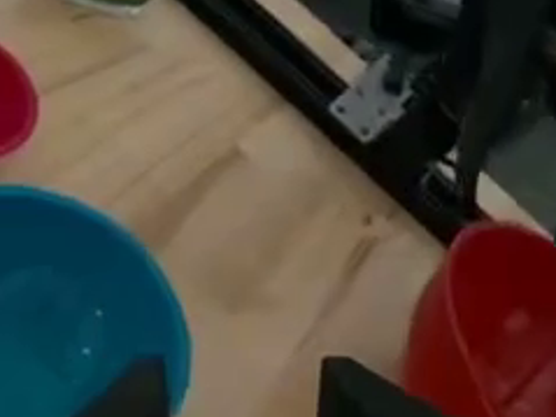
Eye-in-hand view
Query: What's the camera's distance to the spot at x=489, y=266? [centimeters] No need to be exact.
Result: It's 54 cm away.
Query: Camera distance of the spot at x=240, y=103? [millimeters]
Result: Around 677 mm.
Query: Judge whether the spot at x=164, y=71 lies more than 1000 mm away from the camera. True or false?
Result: False.
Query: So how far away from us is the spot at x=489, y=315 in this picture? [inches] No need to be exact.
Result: Around 22 in.
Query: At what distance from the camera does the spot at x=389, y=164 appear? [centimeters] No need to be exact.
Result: Depth: 72 cm.
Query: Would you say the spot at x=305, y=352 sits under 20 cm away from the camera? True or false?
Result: False.
